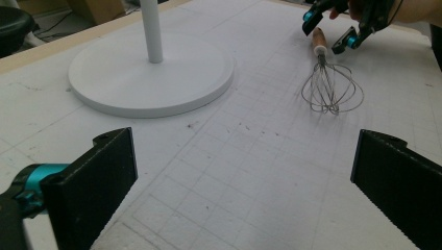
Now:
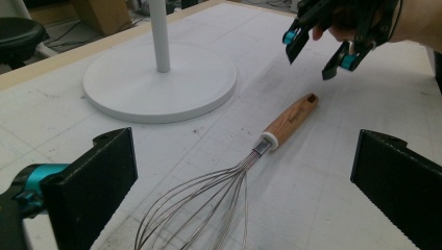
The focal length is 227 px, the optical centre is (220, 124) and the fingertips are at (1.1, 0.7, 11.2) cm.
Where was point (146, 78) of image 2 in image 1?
[136, 69]
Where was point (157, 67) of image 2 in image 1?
[149, 57]
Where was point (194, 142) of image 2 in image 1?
[188, 138]
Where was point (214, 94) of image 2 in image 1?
[209, 86]
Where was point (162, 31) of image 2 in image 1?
[153, 18]
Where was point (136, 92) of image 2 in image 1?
[125, 84]
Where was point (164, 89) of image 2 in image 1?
[155, 81]
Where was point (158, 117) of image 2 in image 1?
[150, 111]
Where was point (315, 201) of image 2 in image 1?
[319, 201]
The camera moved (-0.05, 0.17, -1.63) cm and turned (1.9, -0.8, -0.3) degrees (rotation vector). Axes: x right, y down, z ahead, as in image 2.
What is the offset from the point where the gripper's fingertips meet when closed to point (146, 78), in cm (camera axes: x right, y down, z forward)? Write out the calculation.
Match in image 1: (136, 69)
Lens distortion: small
Corrected for the turn = (136, 69) rotated by (-1.9, 0.8, 0.3) degrees = (140, 77)
Parallax in x = 140 - 146 = -6 px, too small to triangulate
Depth: about 30.0 cm
Right of the camera = (x - centre x) * depth / focal length = (146 - 220) * 30.0 / 227 = -9.8 cm
Down from the camera = (y - centre y) * depth / focal length = (78 - 124) * 30.0 / 227 = -6.1 cm
From the fingertips = (right, down, depth) - fingertips = (-9.8, -6.1, 30.0) - (1.1, 0.7, 11.2) = (-10.9, -6.8, 18.8) cm
Between the fingers? no
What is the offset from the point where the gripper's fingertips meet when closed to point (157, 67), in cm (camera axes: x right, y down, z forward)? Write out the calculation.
Match in image 1: (149, 57)
Lens distortion: small
Corrected for the turn = (149, 57) rotated by (-1.9, 0.8, 0.3) degrees = (153, 65)
Parallax in x = 153 - 157 = -4 px, too small to triangulate
Depth: about 31.3 cm
Right of the camera: about -8.6 cm
Down from the camera: about -8.0 cm
From the fingertips = (right, down, depth) - fingertips = (-8.6, -8.0, 31.3) - (1.1, 0.7, 11.2) = (-9.7, -8.7, 20.1) cm
Between the fingers? no
